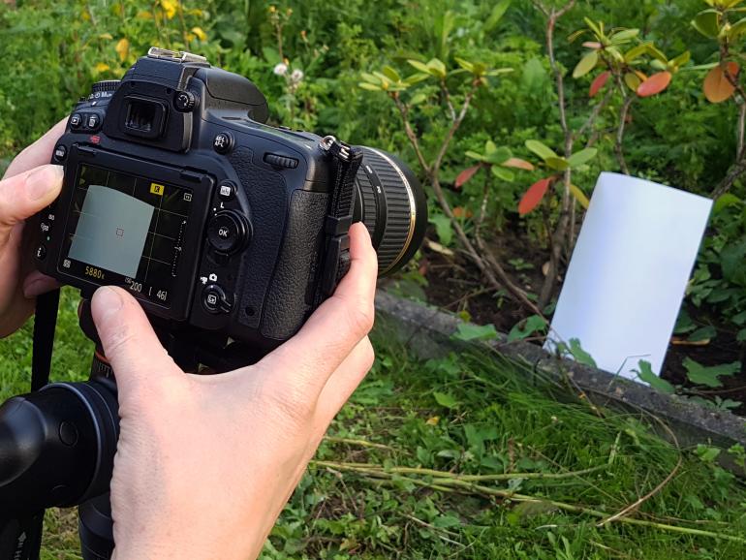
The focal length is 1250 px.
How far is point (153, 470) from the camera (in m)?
0.522
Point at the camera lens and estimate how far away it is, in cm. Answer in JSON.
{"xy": [390, 208], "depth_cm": 69.9}
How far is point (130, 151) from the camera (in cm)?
60.0
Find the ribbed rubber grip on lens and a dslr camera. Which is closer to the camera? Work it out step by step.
Ribbed rubber grip on lens: pixel (392, 209), depth ~ 70.1 cm
Dslr camera: pixel (214, 204), depth ~ 58.0 cm
Depths: 58.0 < 70.1
Answer: dslr camera
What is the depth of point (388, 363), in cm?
97.5
